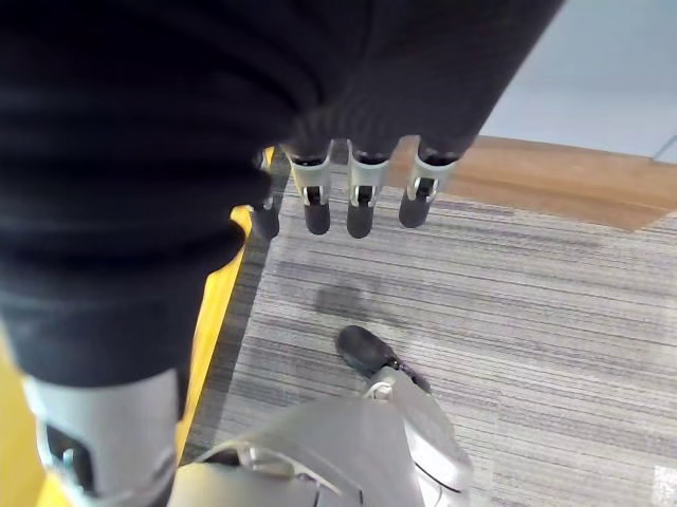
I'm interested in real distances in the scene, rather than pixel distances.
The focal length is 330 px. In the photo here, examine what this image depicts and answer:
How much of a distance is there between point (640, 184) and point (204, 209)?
63.6 centimetres

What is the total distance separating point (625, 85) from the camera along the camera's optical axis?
13.56 inches

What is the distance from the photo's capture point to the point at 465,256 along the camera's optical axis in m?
0.614

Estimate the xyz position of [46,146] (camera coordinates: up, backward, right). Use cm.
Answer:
(1.7, -4.6, -3.8)

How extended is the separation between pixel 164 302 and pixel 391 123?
6.9 cm

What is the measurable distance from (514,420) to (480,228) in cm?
33.1

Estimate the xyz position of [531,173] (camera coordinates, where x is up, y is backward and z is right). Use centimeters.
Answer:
(15.0, -51.8, 32.3)

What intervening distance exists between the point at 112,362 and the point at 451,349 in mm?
593

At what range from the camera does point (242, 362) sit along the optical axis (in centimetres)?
61.8

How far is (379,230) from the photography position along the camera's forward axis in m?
0.645

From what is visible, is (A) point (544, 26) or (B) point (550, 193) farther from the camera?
(B) point (550, 193)

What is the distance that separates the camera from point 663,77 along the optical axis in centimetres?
32.4

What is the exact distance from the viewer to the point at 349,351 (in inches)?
22.97

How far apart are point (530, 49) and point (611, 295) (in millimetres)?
666

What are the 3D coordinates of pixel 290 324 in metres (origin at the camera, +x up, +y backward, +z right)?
(-0.102, -0.622, -0.060)

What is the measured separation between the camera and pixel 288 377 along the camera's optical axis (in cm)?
59.9

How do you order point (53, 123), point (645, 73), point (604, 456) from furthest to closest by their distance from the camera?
point (604, 456) → point (645, 73) → point (53, 123)

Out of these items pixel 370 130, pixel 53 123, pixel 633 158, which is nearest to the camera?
pixel 53 123

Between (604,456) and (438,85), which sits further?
(604,456)

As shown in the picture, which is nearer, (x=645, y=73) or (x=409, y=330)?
(x=645, y=73)

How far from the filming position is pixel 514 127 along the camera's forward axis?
444 millimetres

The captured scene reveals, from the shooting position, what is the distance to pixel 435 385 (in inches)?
22.43

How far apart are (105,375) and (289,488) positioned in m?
0.106
